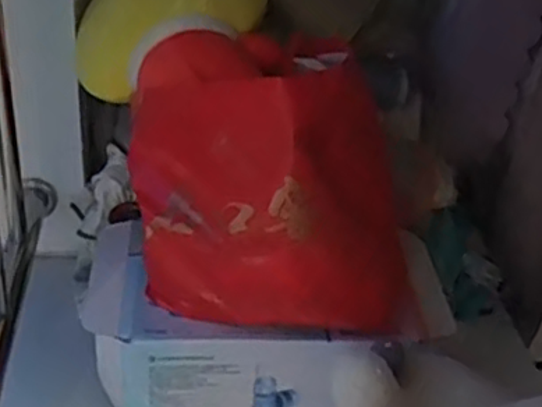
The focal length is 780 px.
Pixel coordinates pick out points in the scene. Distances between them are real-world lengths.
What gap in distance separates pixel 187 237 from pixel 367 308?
194 millimetres

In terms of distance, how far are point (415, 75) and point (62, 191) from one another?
50.2cm

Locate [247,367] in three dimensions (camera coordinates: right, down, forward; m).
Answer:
(-0.025, 0.174, 0.828)

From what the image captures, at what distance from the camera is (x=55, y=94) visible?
3.289 feet

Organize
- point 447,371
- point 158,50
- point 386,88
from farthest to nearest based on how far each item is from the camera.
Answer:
point 386,88 > point 158,50 > point 447,371

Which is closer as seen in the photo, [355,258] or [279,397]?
[355,258]

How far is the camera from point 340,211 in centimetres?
73.3

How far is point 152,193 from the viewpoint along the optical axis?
2.592ft

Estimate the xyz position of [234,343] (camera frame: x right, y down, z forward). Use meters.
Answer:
(-0.038, 0.147, 0.817)

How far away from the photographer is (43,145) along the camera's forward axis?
102.6 centimetres

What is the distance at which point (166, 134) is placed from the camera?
785 millimetres

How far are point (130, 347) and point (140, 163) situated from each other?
0.629ft

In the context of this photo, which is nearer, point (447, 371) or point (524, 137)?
point (447, 371)

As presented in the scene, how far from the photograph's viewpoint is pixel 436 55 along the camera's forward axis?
3.303ft

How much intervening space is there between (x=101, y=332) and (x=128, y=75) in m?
0.29

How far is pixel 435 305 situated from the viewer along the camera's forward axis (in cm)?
90.5

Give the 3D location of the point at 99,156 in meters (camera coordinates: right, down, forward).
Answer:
(-0.241, -0.066, 1.091)

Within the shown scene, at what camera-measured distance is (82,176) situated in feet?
3.46

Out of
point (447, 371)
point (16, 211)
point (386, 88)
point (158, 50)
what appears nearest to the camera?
point (447, 371)

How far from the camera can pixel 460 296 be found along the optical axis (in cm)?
102.6

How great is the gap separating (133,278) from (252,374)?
17.6 centimetres

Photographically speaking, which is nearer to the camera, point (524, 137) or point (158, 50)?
point (158, 50)

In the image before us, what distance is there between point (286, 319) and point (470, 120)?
408 mm
